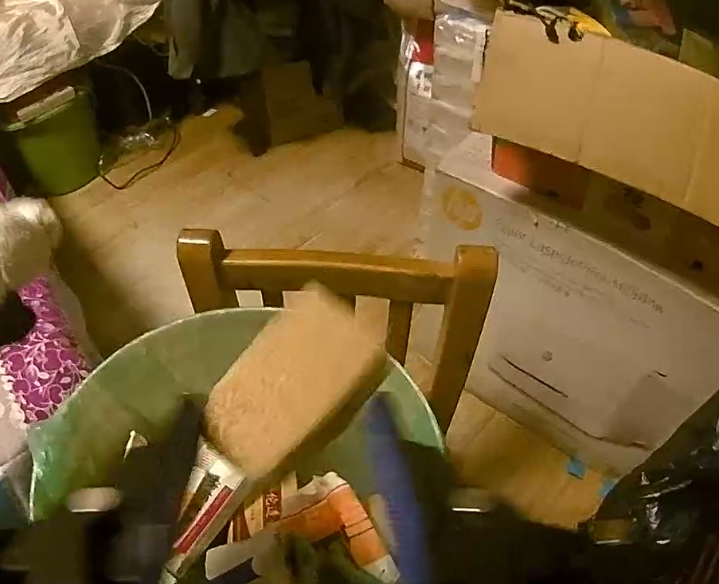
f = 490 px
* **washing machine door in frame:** 0
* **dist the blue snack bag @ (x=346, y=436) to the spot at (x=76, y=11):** not visible
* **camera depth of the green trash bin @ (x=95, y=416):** 0.291 m
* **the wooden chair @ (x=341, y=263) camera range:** 0.379 m
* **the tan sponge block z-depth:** 0.120 m
